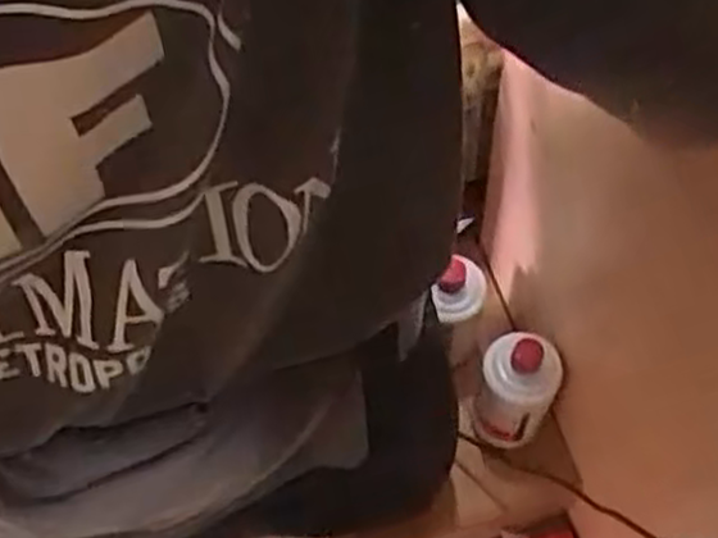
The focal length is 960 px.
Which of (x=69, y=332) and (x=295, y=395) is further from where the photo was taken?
(x=295, y=395)

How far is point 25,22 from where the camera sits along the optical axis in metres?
0.253

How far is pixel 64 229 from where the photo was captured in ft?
1.046

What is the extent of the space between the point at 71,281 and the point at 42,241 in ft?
0.143

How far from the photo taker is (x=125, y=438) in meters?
0.487

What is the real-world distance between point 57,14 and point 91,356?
158mm

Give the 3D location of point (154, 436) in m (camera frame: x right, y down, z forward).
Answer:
(-0.105, 0.086, 0.492)

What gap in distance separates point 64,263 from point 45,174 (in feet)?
0.227

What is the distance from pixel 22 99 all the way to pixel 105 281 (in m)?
0.100

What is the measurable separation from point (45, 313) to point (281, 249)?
0.095 metres

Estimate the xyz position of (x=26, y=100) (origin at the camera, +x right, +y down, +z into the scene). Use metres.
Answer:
(-0.093, -0.047, 0.269)

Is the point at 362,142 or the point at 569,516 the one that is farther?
the point at 569,516

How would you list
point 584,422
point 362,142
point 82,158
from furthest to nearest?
point 584,422, point 362,142, point 82,158

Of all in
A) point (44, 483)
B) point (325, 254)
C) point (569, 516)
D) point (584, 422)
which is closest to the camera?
point (325, 254)

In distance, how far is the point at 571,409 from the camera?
87.0 centimetres

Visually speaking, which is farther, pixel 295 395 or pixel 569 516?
pixel 569 516

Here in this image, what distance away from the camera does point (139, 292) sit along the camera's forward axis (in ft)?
1.129

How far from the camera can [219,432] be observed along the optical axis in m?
0.503

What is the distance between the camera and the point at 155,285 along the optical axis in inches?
13.48

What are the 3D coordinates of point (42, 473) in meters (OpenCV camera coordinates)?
(-0.160, 0.103, 0.485)

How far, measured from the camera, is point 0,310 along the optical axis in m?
0.359

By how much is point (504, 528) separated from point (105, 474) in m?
0.591

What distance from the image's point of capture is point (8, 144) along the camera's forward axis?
277mm
